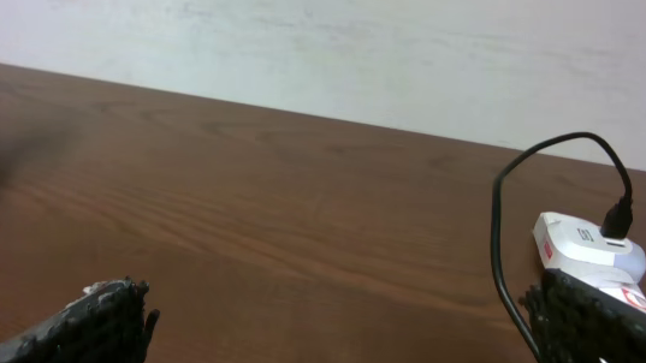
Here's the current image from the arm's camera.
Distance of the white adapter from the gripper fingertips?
30.9 cm.
